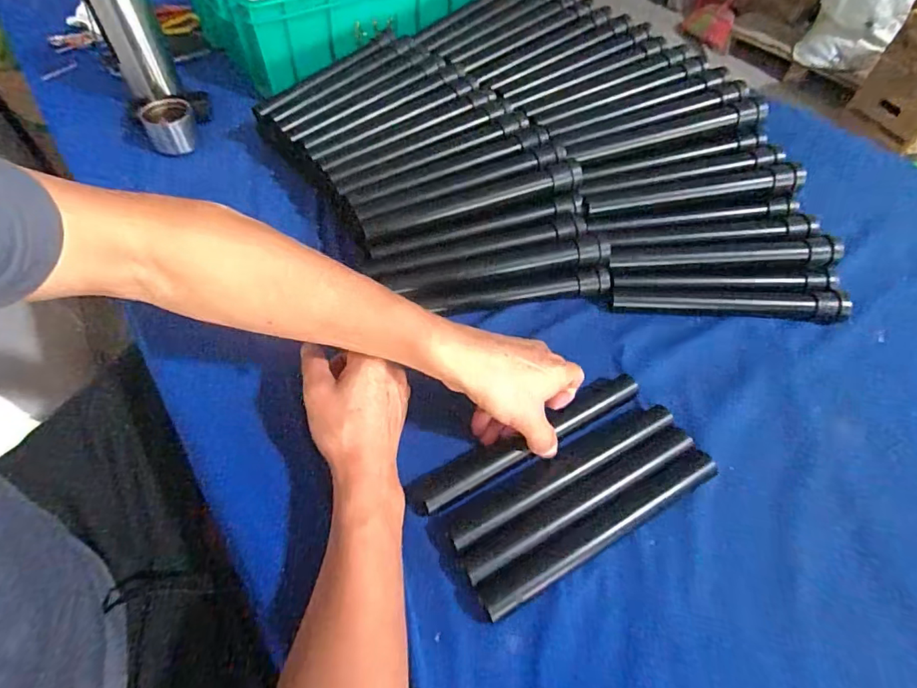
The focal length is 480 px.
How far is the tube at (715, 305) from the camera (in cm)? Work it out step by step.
Endpoints: (610, 308), (852, 308)
Actual span ≈ 25.7 cm
Apparent span = 852 - 610 = 242 px
Depth = focal length * actual span / apparent span = 480 * 25.7 / 242 = 51.0 cm
